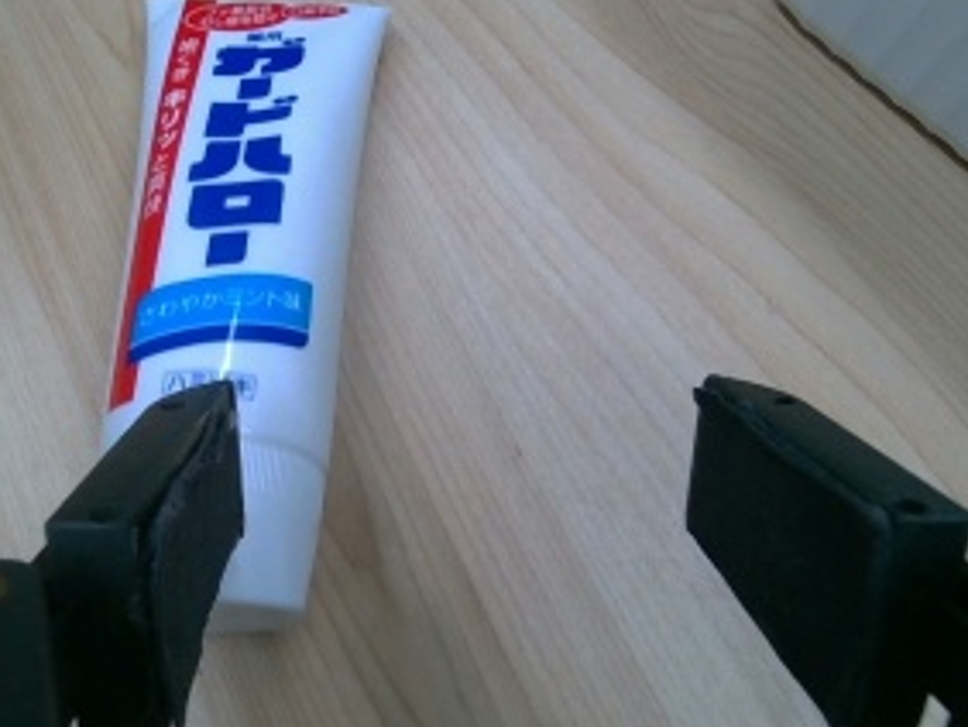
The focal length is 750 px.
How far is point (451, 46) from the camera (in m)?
0.201
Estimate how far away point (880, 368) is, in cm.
17.4
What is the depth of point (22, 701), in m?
0.052
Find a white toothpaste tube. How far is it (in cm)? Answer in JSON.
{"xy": [262, 66], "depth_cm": 16.7}
